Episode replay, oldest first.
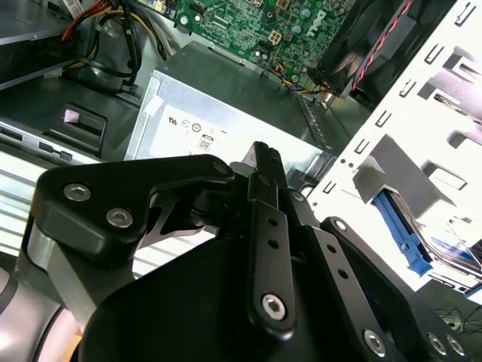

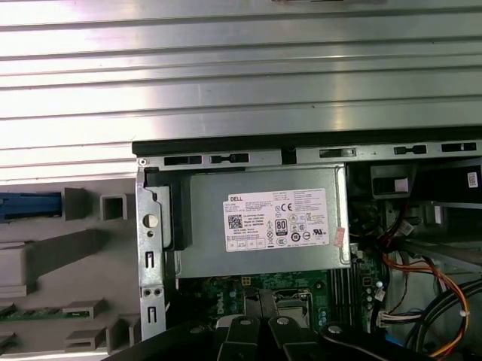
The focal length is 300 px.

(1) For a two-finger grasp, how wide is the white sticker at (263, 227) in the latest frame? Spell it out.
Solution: four centimetres
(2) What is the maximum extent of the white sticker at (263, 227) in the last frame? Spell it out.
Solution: eight centimetres
